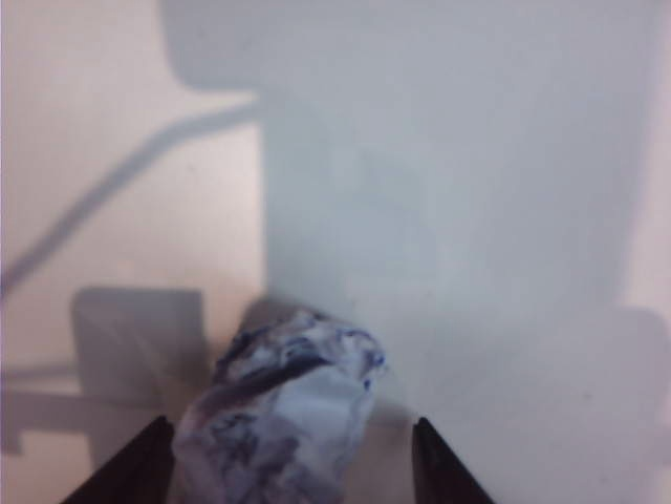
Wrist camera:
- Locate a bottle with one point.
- No bottle in this image.
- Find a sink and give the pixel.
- No sink visible.
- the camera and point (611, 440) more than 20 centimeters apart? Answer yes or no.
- No.
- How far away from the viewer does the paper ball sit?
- 8.4 centimeters.
